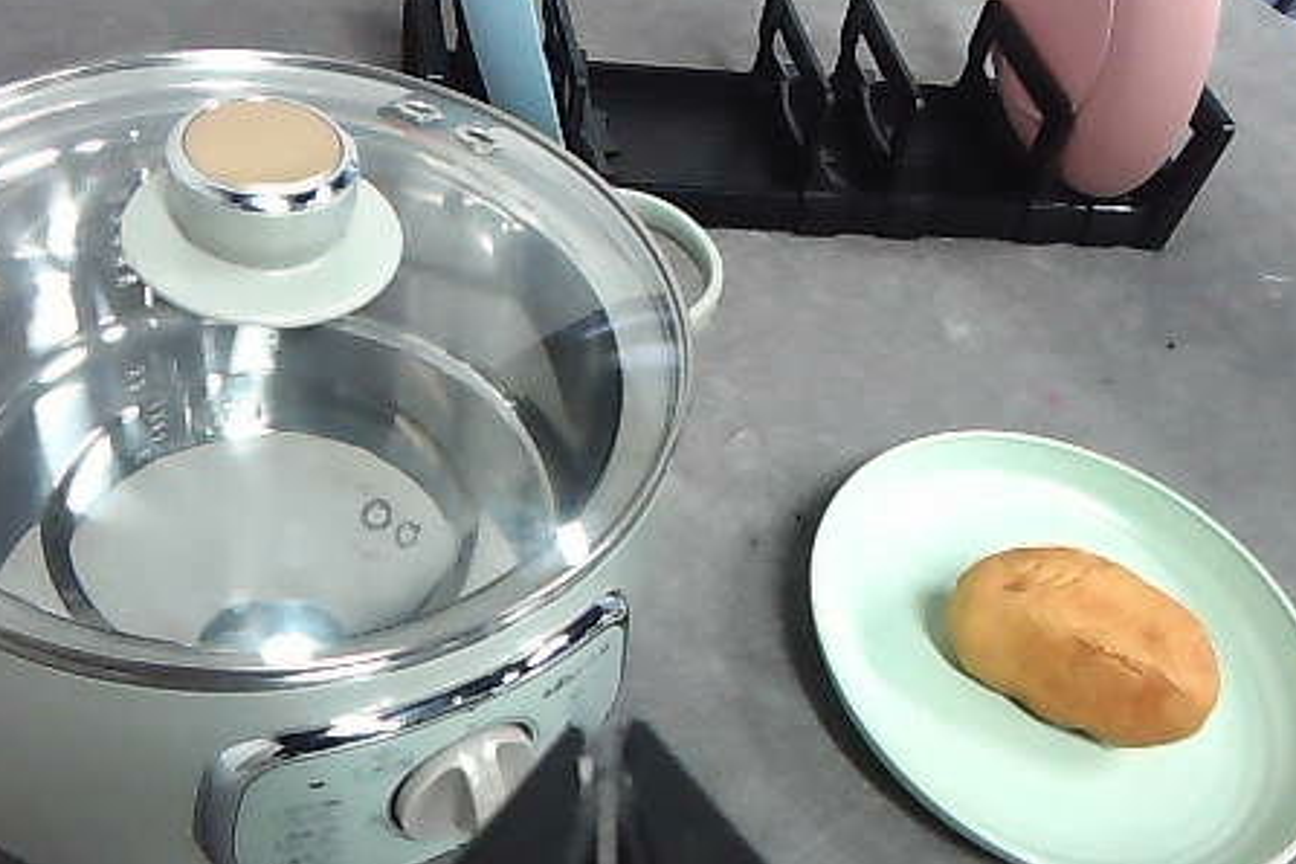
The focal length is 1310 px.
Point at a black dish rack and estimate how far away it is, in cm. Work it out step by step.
Pixel: (781, 143)
Edge pixels: (875, 233), (890, 33)
Span in pixels = √((890 - 875)² + (233 - 33)²) = 201 px
Physical span ≈ 10.3 cm
Distance from the camera = focal length × physical span / span in pixels = 1310 × 10.3 / 201 = 67.1 cm
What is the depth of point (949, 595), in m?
0.53
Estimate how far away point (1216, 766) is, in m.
0.49
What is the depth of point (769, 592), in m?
0.52
